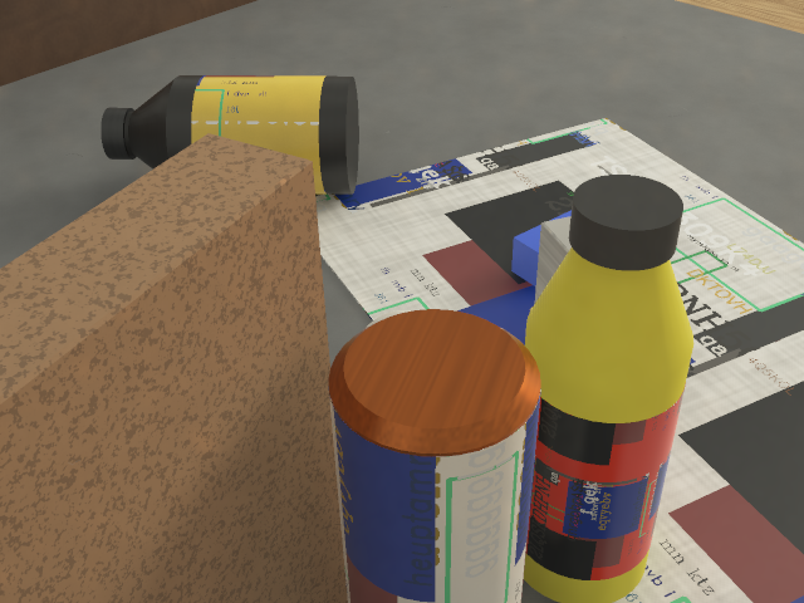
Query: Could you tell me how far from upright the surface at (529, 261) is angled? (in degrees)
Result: 0°.
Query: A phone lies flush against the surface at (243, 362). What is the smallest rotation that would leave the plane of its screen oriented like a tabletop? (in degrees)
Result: 90°.
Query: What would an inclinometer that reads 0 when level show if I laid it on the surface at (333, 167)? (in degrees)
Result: 85°.
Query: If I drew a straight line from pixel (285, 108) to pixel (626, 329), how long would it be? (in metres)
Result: 0.305 m.
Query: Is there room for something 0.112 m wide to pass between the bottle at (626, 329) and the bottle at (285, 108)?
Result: Yes.
